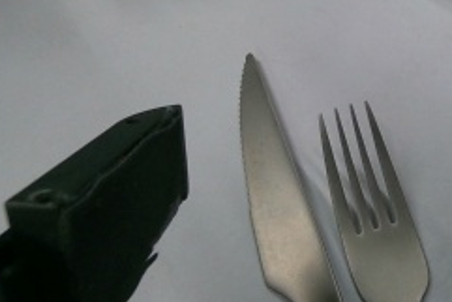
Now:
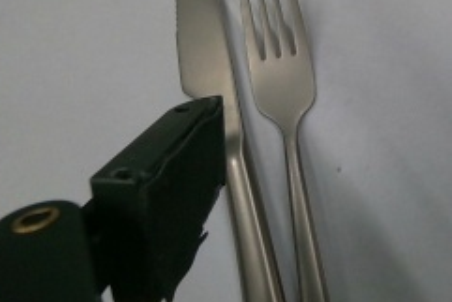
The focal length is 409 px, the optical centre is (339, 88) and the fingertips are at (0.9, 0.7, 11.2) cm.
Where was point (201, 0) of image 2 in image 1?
[274, 168]
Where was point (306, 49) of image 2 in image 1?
[406, 214]
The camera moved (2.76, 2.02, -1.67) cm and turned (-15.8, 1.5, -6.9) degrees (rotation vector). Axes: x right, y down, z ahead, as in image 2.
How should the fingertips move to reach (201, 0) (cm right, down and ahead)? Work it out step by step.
Same point in image 1: (274, 168)
Lens distortion: small
Corrected for the turn = (274, 168) rotated by (15.8, -1.5, 6.9) degrees = (262, 46)
Parallax in x = 262 - 201 = 61 px
Pixels from centre = 262 - 339 = -77 px
Depth = (focal length * move right - pixels from centre * move ahead) / parallax = (409 * 2.76 - (-77) * (-1.67)) / 61 = (1128.84 - 128.59) / 61 = 1000.25 / 61 = 16.4 cm
Right of the camera = (x - centre x) * depth / focal length = (201 - 339) * 16.4 / 409 = -5.5 cm
Down from the camera = (y - centre y) * depth / focal length = (0 - 88) * 16.4 / 409 = -3.5 cm
From the fingertips = (right, down, depth) - fingertips = (-5.5, -3.5, 16.4) - (0.9, 0.7, 11.2) = (-6.4, -4.2, 5.2) cm
Between the fingers? no
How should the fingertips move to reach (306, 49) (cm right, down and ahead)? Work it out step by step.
Same point in image 1: (406, 214)
Lens distortion: small
Corrected for the turn = (406, 214) rotated by (15.8, -1.5, 6.9) degrees = (384, 104)
Parallax in x = 384 - 306 = 78 px
Pixels from centre = 384 - 339 = 45 px
Depth = (focal length * move right - pixels from centre * move ahead) / parallax = (409 * 2.76 - 45 * (-1.67)) / 78 = (1128.84 - (-75.15)) / 78 = 1203.99 / 78 = 15.4 cm
Right of the camera = (x - centre x) * depth / focal length = (306 - 339) * 15.4 / 409 = -1.2 cm
Down from the camera = (y - centre y) * depth / focal length = (49 - 88) * 15.4 / 409 = -1.5 cm
From the fingertips = (right, down, depth) - fingertips = (-1.2, -1.5, 15.4) - (0.9, 0.7, 11.2) = (-2.1, -2.2, 4.2) cm
Between the fingers? no
